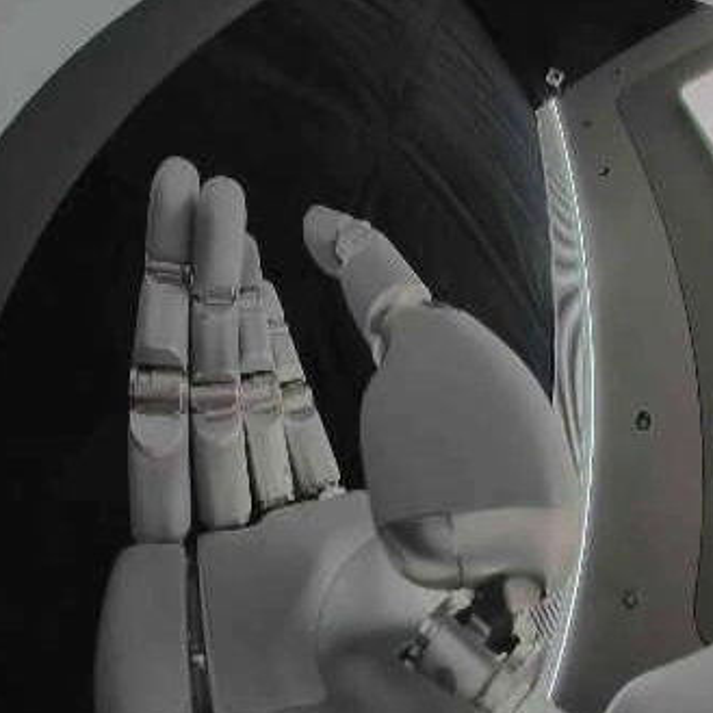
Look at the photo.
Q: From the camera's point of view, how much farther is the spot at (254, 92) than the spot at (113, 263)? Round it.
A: About 9 centimetres
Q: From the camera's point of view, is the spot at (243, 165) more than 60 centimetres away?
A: No
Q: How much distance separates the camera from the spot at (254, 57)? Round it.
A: About 31 centimetres
